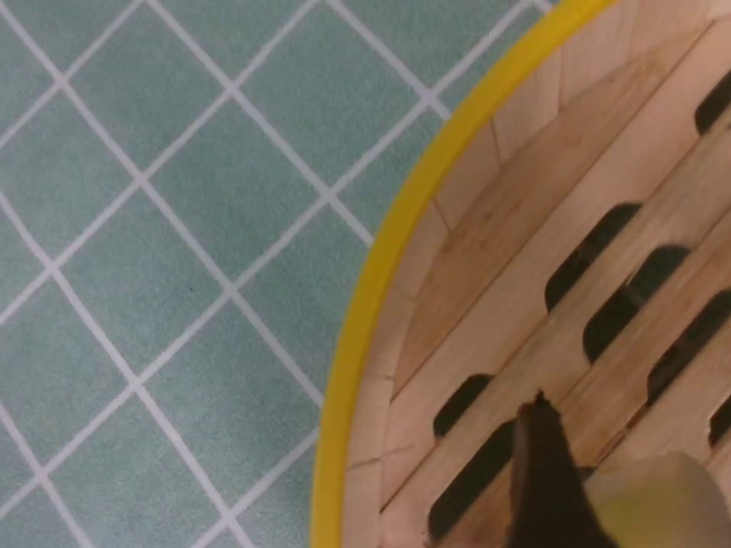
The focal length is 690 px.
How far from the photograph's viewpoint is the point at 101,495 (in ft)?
0.687

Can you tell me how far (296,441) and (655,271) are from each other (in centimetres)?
10.8

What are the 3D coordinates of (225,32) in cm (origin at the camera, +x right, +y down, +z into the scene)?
(-4.5, -7.9, 22.8)

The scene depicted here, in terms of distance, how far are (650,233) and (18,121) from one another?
0.685ft

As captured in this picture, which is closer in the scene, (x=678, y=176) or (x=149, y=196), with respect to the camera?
(x=678, y=176)

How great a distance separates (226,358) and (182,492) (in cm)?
4.1

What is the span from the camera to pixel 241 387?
0.205m

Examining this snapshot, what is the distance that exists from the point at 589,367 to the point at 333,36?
0.433ft

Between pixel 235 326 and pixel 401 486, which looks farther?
pixel 235 326

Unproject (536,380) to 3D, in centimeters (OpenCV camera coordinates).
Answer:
(3.7, 2.3, 14.7)

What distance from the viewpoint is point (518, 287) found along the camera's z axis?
0.492 ft

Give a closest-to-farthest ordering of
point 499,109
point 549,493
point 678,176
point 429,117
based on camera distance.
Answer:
point 549,493 < point 499,109 < point 678,176 < point 429,117

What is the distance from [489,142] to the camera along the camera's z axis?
0.437 feet

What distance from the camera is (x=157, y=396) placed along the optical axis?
0.211 m

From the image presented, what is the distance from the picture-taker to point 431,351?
0.151 metres

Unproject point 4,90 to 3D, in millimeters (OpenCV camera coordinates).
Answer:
(-126, -64, 247)

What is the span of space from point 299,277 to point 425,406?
7.1cm

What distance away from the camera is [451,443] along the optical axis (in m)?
0.149

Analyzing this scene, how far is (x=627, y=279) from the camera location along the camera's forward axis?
147mm

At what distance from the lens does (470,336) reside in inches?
5.92

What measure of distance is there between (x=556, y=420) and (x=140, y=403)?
0.480 feet

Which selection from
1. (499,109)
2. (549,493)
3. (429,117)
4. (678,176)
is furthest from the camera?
(429,117)

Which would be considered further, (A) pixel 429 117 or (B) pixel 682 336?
(A) pixel 429 117
